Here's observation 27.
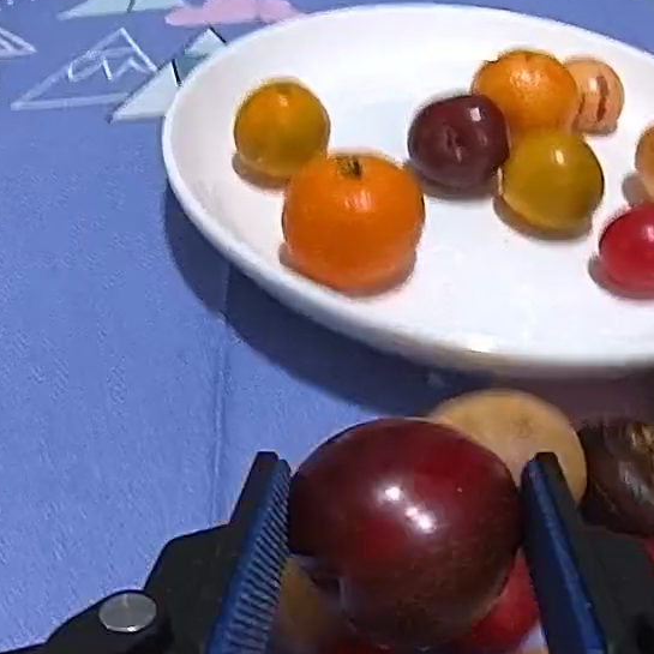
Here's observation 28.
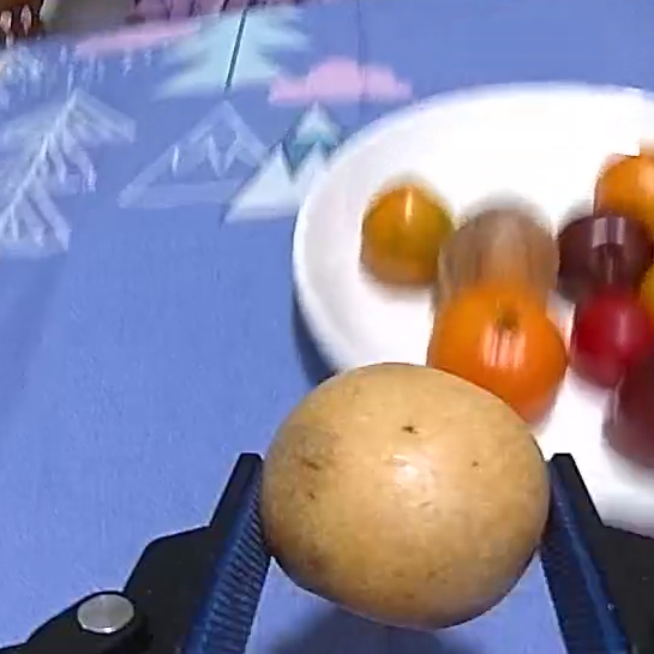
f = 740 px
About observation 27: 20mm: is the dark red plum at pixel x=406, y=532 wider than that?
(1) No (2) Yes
2
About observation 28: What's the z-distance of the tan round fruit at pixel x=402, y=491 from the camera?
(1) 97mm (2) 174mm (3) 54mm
1
